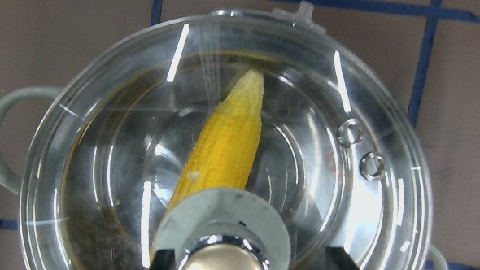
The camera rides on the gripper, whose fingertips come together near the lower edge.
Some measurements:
**gripper pushed 70 mm where it points... still short of the corn at [220, 161]?
Options: Yes | No**
Yes

**teleop check: sideways distance from claw to the corn at [220, 161]? A rough figure will do.**
Left 13 mm

**From the fingertips, how far forward (along the gripper axis) is the lid at [339, 167]?
Options: 132 mm | 253 mm | 36 mm | 69 mm**
132 mm

**How far apart sideways are the gripper tips and the lid at [339, 167], and in what direction?
Options: right 78 mm | left 78 mm**
right 78 mm

